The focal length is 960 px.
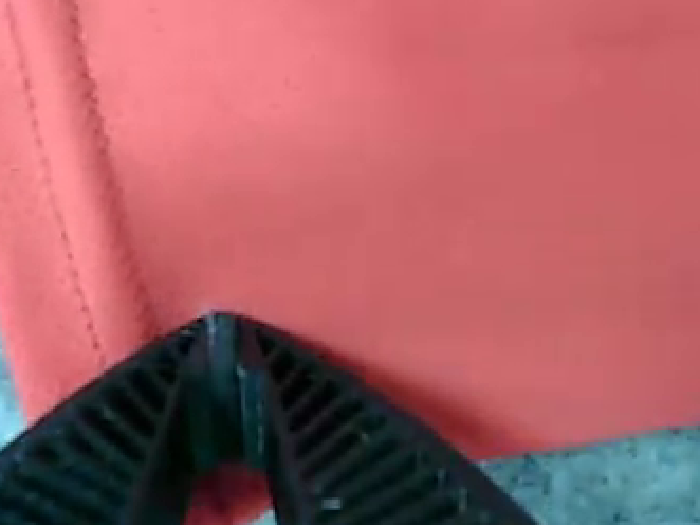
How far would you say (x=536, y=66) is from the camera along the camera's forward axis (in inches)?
4.88

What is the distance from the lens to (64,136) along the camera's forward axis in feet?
0.39

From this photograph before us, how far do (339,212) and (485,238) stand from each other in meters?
0.02

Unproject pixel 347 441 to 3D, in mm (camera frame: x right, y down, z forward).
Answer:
(0, 19, 103)

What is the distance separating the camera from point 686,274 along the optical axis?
5.05 inches

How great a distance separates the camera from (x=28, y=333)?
0.405 feet

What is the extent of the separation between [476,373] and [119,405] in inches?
1.85

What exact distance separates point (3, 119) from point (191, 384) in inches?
1.64

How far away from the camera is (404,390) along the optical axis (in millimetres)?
129

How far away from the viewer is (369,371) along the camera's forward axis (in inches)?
5.04

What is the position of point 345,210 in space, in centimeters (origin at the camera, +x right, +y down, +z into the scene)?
(-0.1, -0.7, 12.5)

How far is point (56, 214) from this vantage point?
121 millimetres

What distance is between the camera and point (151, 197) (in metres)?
0.12

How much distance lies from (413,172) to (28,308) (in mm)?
53

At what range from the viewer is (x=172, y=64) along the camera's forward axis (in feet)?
0.40

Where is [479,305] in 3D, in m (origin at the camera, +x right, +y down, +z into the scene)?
(0.017, 0.006, 0.127)

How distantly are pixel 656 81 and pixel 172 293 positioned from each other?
6.8 centimetres

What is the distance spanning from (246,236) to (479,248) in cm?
3.0
